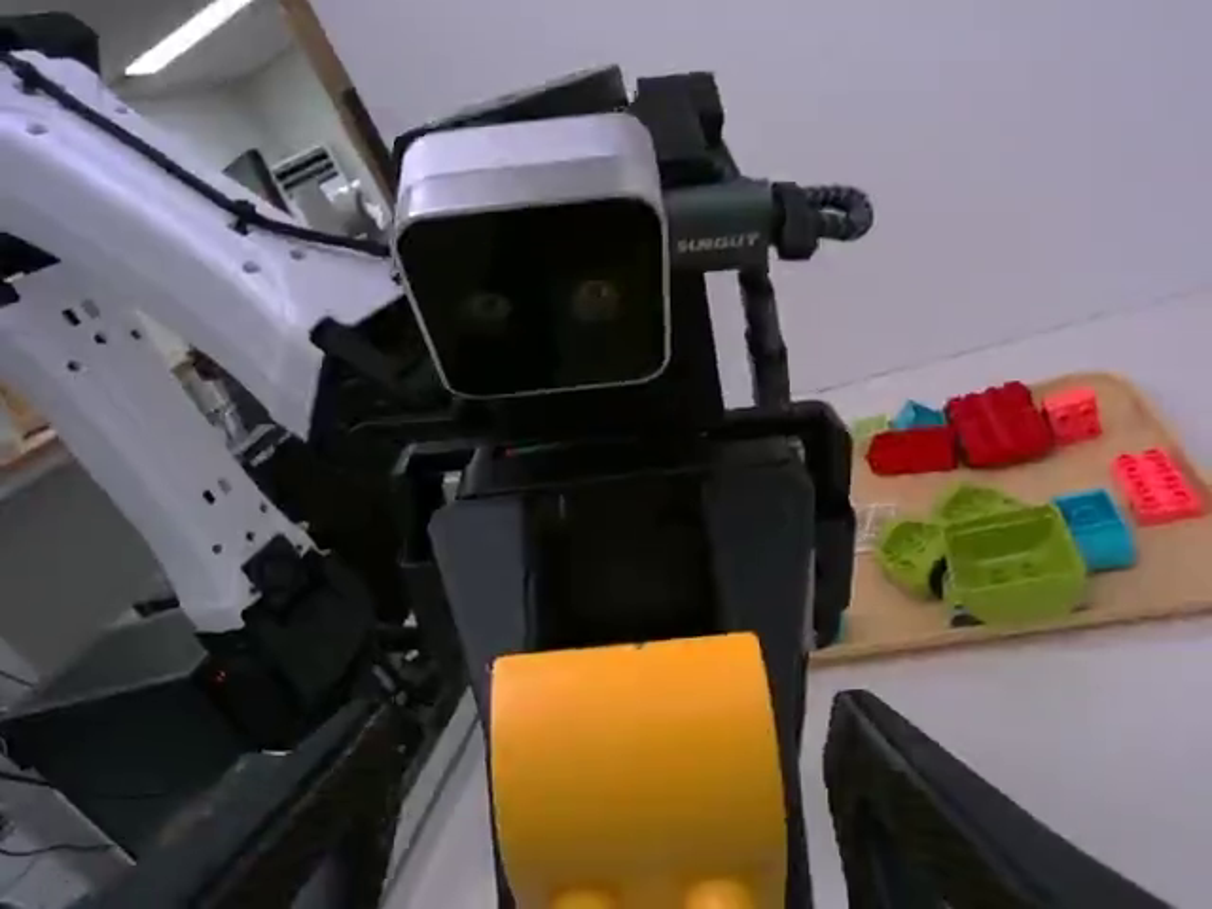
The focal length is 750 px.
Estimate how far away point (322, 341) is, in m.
0.25
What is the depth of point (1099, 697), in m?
0.37
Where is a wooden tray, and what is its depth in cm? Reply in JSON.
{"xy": [1156, 574], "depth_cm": 41.2}
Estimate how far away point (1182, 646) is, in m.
0.37
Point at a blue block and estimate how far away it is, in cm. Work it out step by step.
Pixel: (1097, 529)
Endpoints: (1081, 493), (1118, 568)
Span in pixels = √((1118 - 1081)² + (568 - 493)²) = 84 px
True span ≈ 5.2 cm
Distance = focal length × true span / span in pixels = 750 × 5.2 / 84 = 46.4 cm
